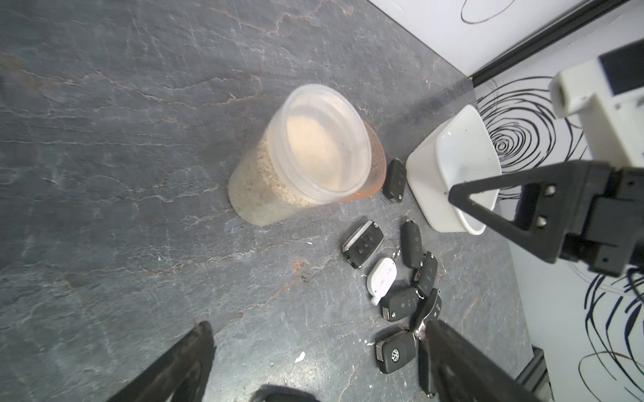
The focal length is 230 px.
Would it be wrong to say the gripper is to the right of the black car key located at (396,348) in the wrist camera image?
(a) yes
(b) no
a
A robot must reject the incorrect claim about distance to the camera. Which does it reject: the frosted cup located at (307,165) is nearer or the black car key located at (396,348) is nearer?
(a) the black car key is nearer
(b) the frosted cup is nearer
a
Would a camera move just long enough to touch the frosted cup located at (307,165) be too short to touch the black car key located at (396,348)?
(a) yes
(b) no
a
